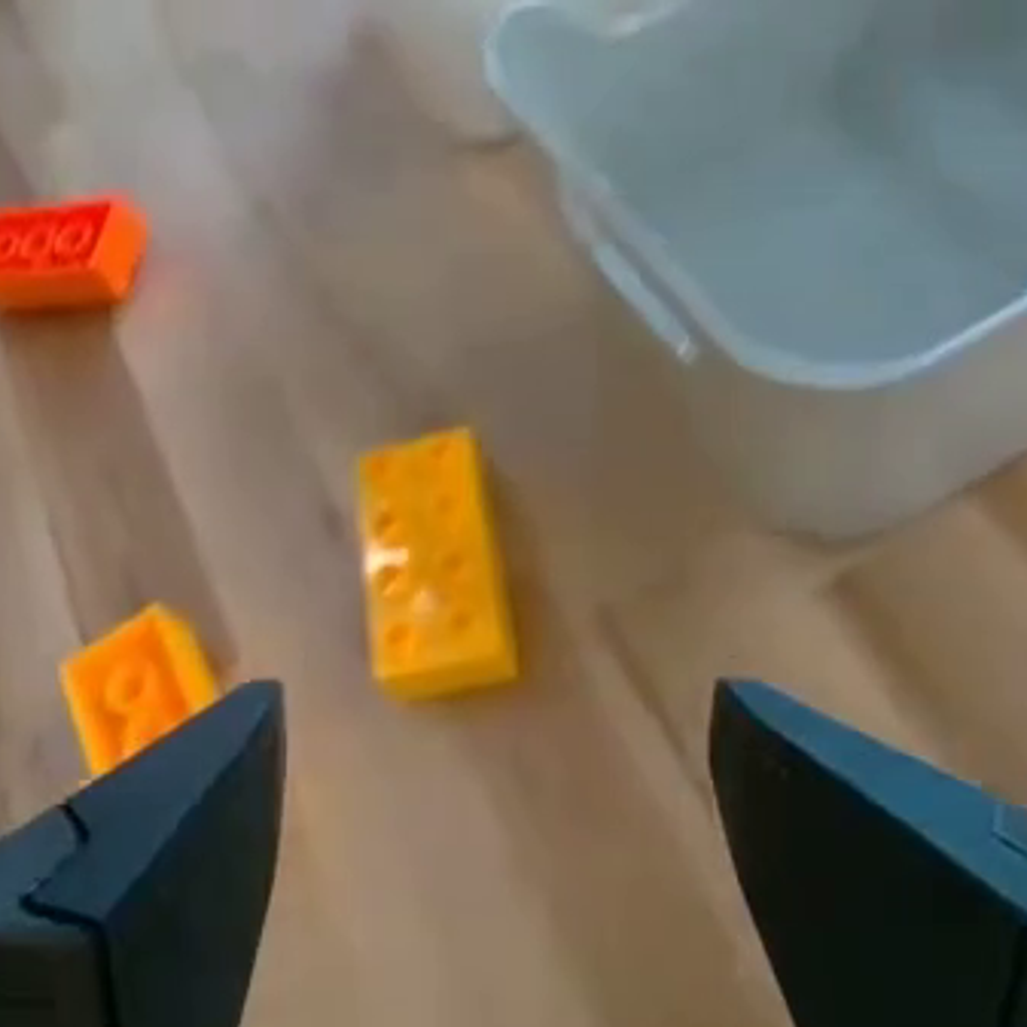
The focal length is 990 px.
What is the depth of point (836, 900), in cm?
8.0
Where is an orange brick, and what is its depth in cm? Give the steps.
Pixel: (135, 681)
Edges: (77, 721), (199, 646)
Span in the image = √((199 − 77)² + (721 − 646)²) = 143 px
True span ≈ 3.7 cm
Depth = focal length × true span ÷ span in the image = 990 × 3.7 ÷ 143 = 25.6 cm
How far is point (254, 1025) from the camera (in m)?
0.229
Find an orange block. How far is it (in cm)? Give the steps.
Pixel: (47, 254)
Edges: (47, 208), (53, 305)
Span in the image = √((53 − 47)² + (305 − 208)²) = 97 px
True span ≈ 3.6 cm
Depth = focal length × true span ÷ span in the image = 990 × 3.6 ÷ 97 = 36.7 cm
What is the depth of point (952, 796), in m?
0.076
